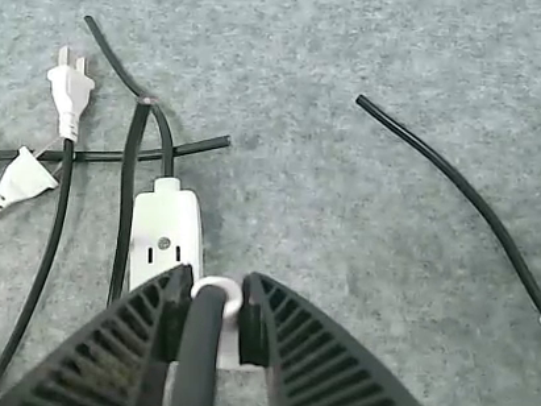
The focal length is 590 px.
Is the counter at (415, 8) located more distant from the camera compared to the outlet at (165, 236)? yes
